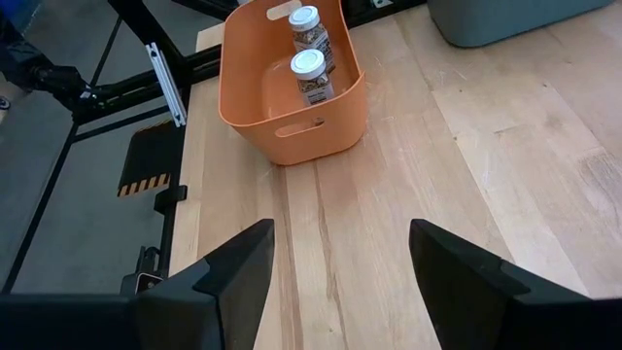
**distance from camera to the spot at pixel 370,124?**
approximately 460 mm

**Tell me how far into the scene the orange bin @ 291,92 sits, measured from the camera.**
approximately 540 mm

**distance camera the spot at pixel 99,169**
approximately 1995 mm

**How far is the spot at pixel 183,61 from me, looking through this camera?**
approximately 621 mm

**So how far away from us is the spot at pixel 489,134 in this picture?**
approximately 398 mm

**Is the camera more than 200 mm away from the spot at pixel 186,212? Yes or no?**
yes

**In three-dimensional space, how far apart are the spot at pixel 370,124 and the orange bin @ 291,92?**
approximately 161 mm

